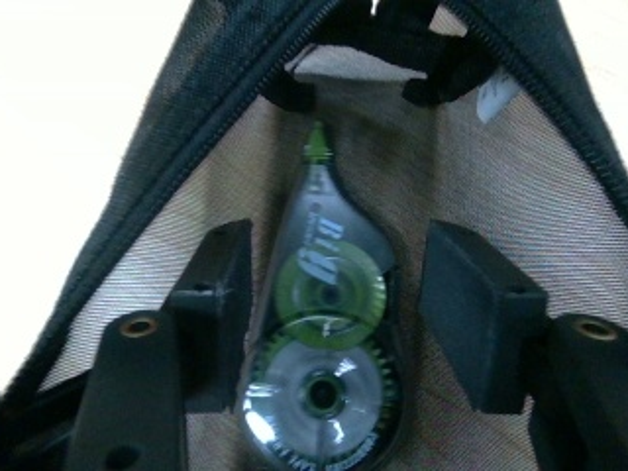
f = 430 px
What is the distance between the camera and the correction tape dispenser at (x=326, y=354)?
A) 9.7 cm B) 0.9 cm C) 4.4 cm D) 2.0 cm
A) 9.7 cm
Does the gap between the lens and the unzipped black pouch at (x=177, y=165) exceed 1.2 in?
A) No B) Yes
B) Yes
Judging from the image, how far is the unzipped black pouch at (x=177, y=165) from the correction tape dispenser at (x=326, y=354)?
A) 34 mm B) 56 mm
B) 56 mm
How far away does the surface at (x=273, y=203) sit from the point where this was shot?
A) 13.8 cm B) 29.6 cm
A) 13.8 cm
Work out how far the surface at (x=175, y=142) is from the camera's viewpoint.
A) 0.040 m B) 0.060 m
B) 0.060 m
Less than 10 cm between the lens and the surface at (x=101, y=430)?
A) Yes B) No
A) Yes
